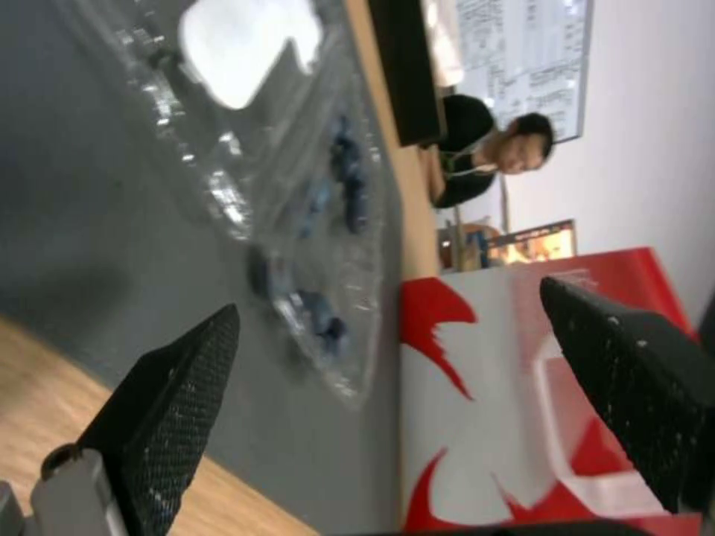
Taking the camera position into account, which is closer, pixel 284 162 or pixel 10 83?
pixel 10 83

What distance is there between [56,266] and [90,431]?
5.5 centimetres

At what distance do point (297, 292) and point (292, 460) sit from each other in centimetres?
7.2

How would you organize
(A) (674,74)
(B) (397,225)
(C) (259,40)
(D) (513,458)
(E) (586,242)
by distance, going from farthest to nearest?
(E) (586,242) → (A) (674,74) → (B) (397,225) → (D) (513,458) → (C) (259,40)

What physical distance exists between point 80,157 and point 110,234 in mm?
20

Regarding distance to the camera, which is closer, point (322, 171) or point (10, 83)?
point (10, 83)

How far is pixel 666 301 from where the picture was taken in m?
0.347

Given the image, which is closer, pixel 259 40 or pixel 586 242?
pixel 259 40

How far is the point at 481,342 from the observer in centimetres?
40.0

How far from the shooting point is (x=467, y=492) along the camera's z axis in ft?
1.145

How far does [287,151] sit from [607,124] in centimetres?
308.6

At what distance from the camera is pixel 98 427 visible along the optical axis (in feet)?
0.230

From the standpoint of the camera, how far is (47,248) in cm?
10.3

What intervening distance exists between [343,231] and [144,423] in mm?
249

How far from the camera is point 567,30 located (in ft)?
7.502

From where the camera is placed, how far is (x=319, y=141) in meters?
0.286

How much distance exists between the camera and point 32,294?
0.321ft

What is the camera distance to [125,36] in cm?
13.4

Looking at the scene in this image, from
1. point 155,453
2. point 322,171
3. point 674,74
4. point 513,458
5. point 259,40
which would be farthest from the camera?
point 674,74

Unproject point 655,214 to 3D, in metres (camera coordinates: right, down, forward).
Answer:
(2.417, -0.342, 2.895)

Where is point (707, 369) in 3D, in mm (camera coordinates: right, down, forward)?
(70, 15, 72)

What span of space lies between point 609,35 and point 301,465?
2924mm

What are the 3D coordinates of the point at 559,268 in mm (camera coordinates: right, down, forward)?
(233, -2, 414)
